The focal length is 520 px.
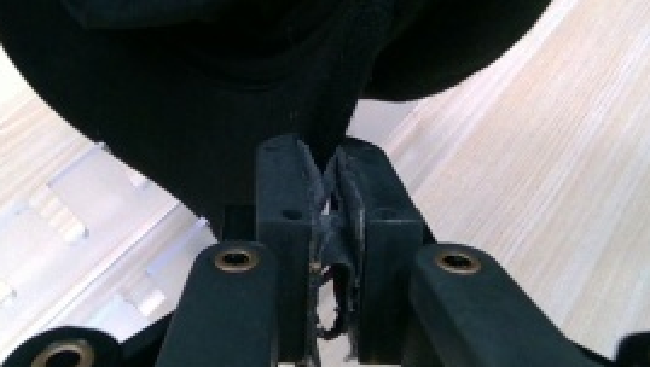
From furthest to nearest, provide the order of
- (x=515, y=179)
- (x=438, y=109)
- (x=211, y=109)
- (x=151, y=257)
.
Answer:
(x=438, y=109) > (x=515, y=179) > (x=151, y=257) > (x=211, y=109)

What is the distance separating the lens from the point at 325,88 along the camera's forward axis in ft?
0.322

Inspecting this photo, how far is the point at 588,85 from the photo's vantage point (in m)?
0.317

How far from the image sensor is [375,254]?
83mm

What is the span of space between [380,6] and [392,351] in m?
0.065

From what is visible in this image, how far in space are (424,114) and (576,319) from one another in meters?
0.132

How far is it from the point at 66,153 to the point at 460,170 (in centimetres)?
23.1

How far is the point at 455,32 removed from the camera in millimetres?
114

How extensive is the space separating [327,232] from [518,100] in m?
0.253

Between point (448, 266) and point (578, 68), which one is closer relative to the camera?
point (448, 266)

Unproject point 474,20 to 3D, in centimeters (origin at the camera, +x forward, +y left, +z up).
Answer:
(11.0, -3.1, 3.4)

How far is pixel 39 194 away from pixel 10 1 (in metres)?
0.076

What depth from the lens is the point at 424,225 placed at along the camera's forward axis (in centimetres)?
8.8

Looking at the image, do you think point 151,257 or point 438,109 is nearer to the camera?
point 151,257

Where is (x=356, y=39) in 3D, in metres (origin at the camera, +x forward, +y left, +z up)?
(0.110, -0.006, 0.030)

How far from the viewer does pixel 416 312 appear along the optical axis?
0.077m

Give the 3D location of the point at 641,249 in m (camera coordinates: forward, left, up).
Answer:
(0.250, -0.140, -0.029)

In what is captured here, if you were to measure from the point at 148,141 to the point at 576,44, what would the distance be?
0.278 metres

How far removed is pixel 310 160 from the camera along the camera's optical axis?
0.352ft

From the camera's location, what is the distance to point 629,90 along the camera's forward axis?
312mm

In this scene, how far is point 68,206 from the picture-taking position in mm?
212

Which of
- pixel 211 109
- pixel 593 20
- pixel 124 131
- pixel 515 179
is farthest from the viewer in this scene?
pixel 593 20

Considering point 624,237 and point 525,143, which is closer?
point 624,237
